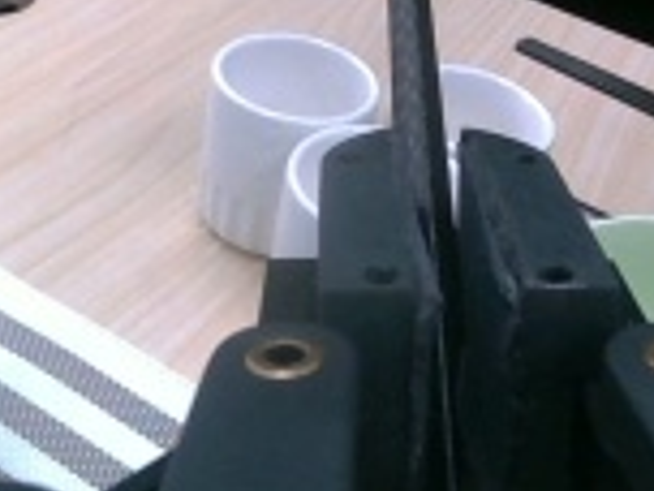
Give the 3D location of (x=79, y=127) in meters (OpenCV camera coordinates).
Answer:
(-0.109, -0.053, 0.411)

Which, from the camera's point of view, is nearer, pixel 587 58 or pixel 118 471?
pixel 118 471

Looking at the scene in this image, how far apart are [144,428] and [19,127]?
6.60 inches

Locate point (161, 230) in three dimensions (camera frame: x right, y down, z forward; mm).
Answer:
(-65, -7, 370)

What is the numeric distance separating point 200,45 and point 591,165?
0.21 meters

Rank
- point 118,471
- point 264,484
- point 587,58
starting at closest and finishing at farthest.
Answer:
point 264,484, point 118,471, point 587,58

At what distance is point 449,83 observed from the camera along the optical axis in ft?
1.23

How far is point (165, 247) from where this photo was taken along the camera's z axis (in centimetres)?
36.4

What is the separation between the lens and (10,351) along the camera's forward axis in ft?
1.03

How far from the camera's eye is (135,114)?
0.43 meters

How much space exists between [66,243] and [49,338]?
48mm

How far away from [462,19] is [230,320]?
300 mm

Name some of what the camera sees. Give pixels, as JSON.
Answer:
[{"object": "white cups", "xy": [290, 118]}]

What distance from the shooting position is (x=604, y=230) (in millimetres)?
292

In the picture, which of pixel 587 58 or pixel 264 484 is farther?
pixel 587 58

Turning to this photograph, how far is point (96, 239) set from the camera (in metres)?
0.36

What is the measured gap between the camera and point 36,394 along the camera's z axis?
0.30 meters

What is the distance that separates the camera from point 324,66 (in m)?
0.37
